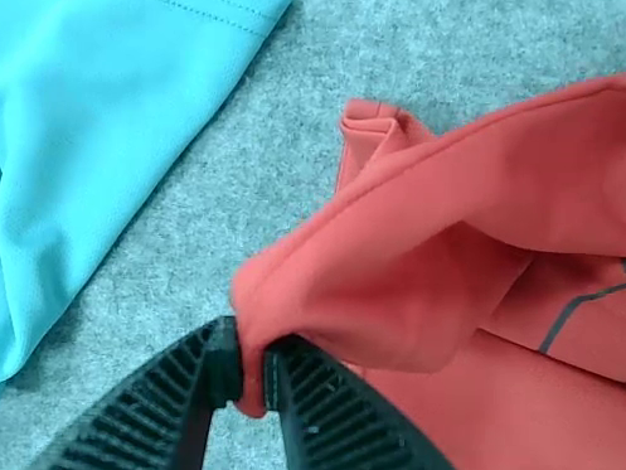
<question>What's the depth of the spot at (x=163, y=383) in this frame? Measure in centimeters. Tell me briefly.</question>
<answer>Approximately 10cm.</answer>
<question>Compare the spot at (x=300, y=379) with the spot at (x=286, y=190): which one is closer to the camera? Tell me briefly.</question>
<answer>The spot at (x=300, y=379) is in front.</answer>
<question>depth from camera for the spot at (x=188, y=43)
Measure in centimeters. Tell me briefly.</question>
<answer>It's roughly 20cm from the lens.</answer>
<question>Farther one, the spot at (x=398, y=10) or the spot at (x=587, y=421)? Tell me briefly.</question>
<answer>Probably the spot at (x=398, y=10).</answer>
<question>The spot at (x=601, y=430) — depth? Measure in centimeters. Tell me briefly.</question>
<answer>18cm from the camera.</answer>
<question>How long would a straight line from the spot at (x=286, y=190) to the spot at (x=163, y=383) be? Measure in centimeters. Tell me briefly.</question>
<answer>Close to 12cm.</answer>
